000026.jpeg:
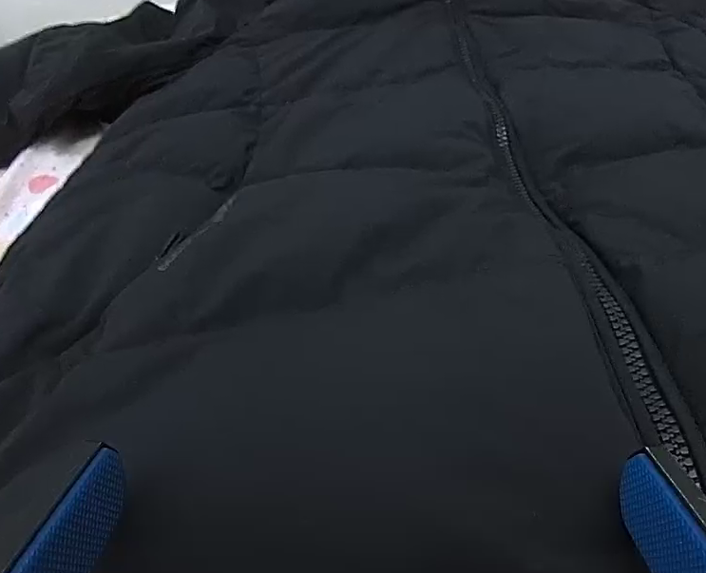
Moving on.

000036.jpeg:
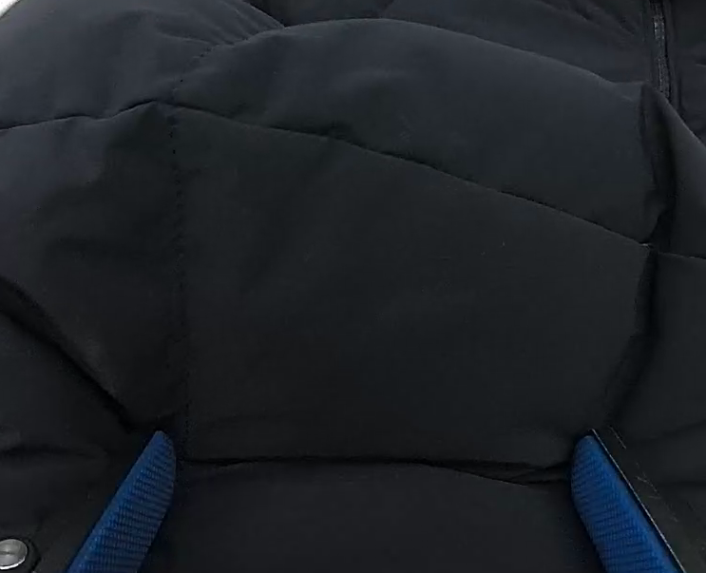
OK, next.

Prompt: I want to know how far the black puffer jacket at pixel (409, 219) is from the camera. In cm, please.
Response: 10.7

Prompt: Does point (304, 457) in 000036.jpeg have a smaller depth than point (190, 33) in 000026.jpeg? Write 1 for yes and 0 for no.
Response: 1

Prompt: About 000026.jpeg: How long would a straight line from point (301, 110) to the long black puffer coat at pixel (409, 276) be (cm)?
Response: 17.6

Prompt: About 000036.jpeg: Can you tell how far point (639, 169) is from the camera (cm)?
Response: 11.0

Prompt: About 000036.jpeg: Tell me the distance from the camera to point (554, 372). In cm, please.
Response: 10.9

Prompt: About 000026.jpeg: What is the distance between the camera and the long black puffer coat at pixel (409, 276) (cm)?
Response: 19.3

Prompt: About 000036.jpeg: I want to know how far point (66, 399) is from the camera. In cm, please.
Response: 10.3

